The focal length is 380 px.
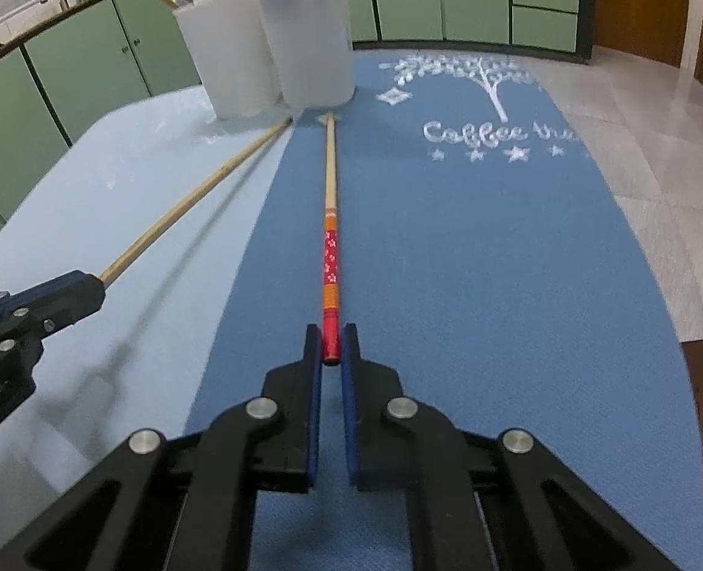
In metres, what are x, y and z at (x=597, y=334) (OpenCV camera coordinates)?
(0.112, 0.025, 0.143)

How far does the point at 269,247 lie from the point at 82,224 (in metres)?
0.193

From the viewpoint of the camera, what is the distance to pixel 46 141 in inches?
39.94

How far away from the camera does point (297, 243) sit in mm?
204

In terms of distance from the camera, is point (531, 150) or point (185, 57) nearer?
point (531, 150)

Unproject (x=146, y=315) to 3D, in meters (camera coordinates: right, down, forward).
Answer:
(-0.114, 0.020, 0.187)

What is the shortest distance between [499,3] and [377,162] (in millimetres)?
1896

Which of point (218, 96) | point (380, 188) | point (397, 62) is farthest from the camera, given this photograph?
point (397, 62)

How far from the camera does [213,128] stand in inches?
12.44

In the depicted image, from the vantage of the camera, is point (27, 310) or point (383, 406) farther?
point (27, 310)

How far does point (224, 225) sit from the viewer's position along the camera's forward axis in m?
0.224

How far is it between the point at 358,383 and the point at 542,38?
6.972 ft

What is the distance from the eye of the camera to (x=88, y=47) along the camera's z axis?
102.5 cm

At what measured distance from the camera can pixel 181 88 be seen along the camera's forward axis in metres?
1.608

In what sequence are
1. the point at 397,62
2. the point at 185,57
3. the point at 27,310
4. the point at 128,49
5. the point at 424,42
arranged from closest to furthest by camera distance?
the point at 27,310
the point at 397,62
the point at 128,49
the point at 185,57
the point at 424,42

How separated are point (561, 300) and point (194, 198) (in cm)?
21.5

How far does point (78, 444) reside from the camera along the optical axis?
140 millimetres

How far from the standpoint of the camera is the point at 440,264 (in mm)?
182

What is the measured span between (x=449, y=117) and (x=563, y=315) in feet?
0.612

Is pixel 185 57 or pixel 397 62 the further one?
pixel 185 57

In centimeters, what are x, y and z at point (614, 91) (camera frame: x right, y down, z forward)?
(128.7, -87.4, 127.4)

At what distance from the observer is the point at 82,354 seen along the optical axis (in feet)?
0.573

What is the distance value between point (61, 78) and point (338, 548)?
1.690 m
